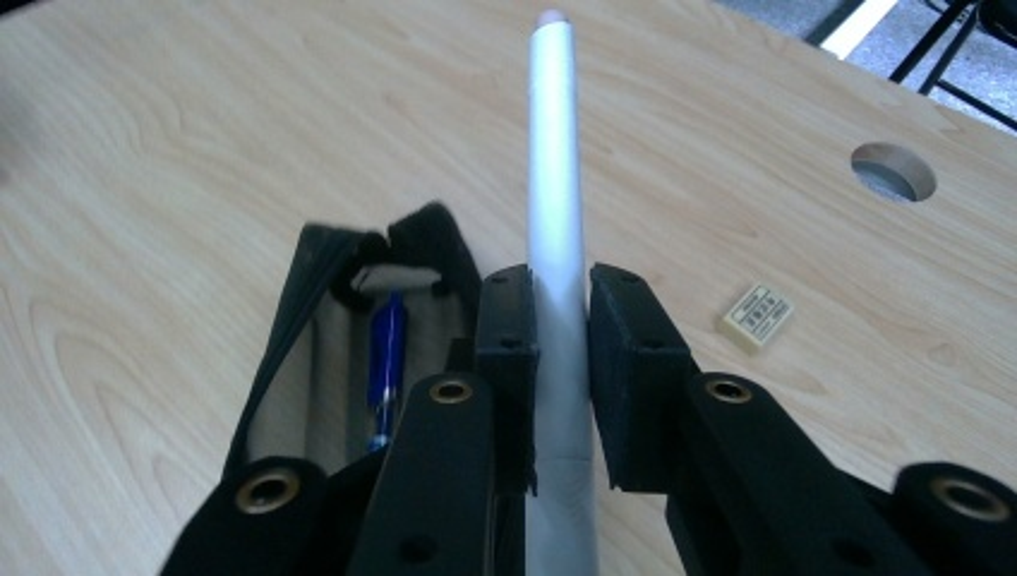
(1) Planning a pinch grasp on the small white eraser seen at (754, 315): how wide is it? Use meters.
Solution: Somewhere near 0.022m.
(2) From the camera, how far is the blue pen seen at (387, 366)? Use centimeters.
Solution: About 24.5cm.
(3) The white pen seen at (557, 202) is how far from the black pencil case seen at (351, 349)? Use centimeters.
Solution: The distance is about 16.4cm.
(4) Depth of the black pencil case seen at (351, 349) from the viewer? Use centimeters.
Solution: Around 25.3cm.
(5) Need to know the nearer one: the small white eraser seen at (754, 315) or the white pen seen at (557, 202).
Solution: The white pen is closer.
